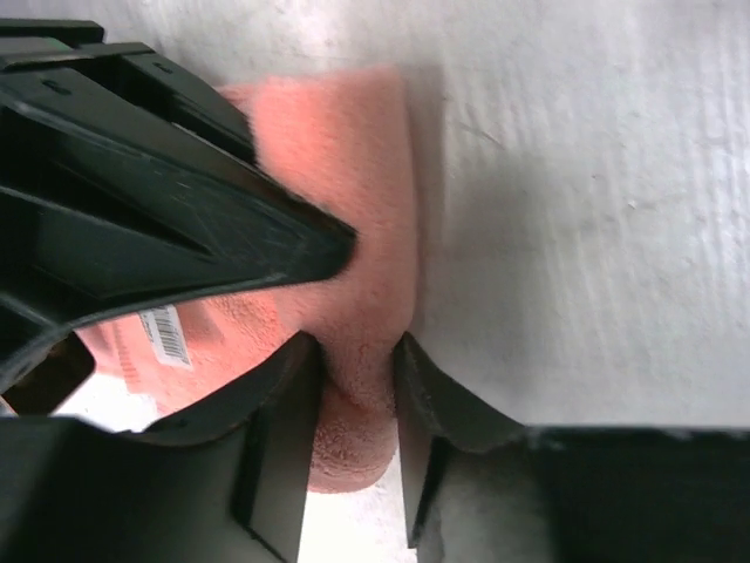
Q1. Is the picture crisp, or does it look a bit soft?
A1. A bit soft and blurry

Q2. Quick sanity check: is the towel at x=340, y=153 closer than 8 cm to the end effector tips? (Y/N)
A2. Y

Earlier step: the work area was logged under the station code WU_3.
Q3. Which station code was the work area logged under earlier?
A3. WU_3

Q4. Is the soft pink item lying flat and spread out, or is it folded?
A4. Folded

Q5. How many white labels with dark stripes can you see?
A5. One

